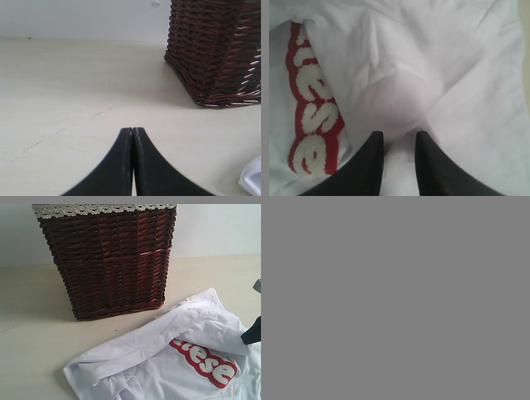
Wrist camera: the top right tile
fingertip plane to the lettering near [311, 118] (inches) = 3.3
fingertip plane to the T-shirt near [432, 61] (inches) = 2.3
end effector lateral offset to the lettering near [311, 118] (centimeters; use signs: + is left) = 8.7
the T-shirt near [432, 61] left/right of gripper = right
